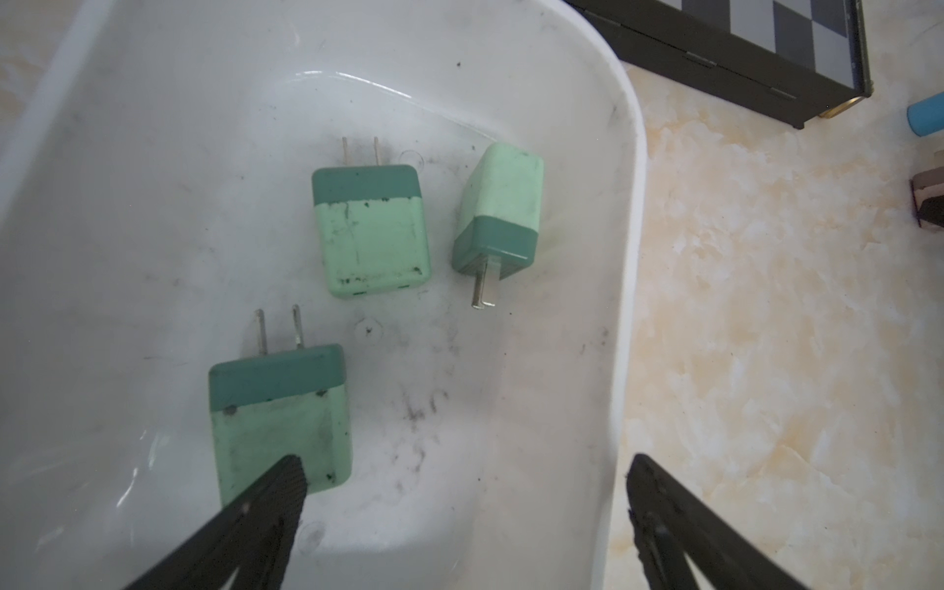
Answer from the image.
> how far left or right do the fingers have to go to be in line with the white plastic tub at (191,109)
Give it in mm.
left 95 millimetres
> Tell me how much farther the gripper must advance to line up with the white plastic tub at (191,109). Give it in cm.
6.5 centimetres
